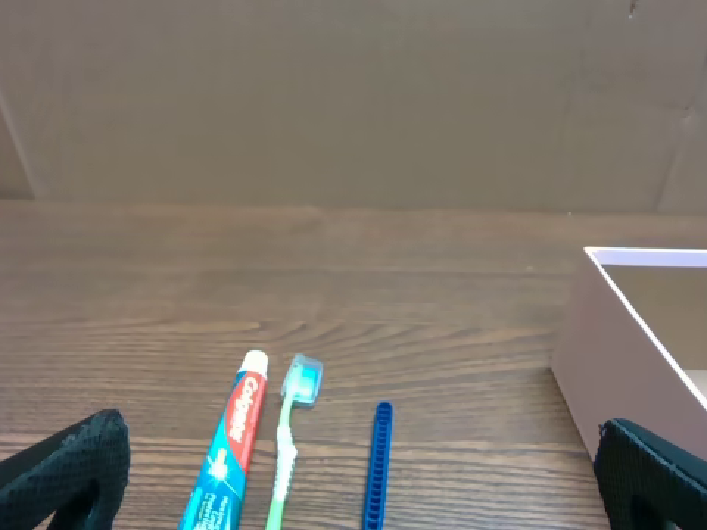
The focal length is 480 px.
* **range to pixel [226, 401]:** 33 centimetres
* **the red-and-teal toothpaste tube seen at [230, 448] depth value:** 28 centimetres
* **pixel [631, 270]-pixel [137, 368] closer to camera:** Pixel [631, 270]
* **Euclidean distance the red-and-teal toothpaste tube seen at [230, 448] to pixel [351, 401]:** 9 centimetres
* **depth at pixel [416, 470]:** 28 centimetres
